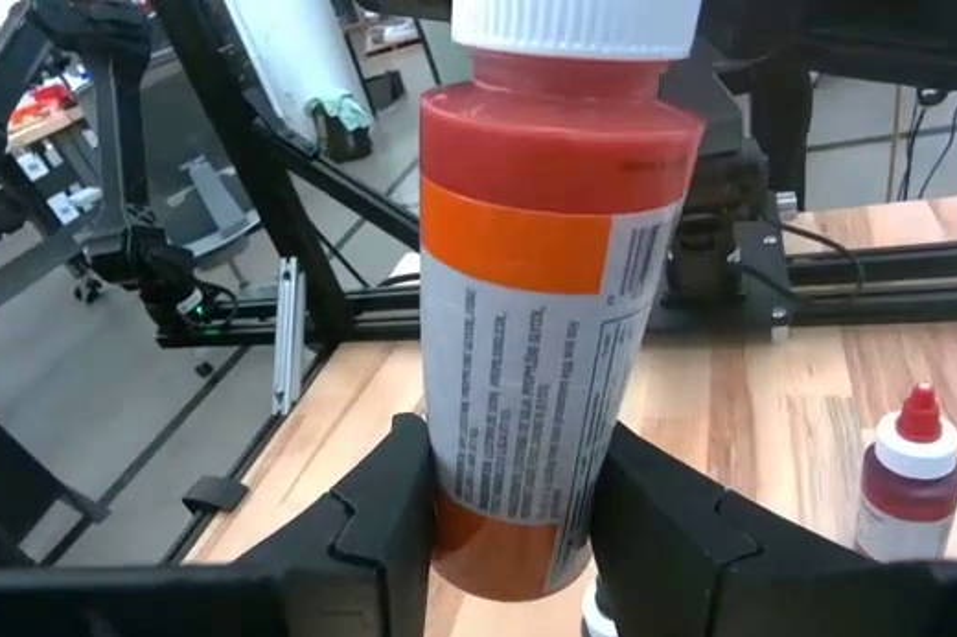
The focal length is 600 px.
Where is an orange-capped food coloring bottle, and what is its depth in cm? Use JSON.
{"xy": [560, 153], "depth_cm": 5.9}
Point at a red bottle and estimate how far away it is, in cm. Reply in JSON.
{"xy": [911, 477], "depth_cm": 24.4}
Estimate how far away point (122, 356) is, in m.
2.79
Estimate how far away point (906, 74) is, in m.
0.14
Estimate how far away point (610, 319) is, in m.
0.07
